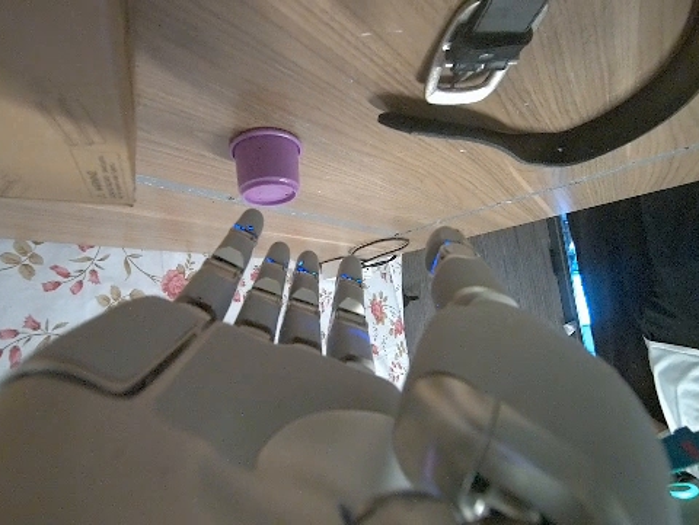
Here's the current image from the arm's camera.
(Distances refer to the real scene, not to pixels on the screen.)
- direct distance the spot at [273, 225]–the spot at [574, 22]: 40.2cm
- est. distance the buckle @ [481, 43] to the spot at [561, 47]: 6.8cm
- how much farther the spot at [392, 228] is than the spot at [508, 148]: 31.7cm
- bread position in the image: no bread in view
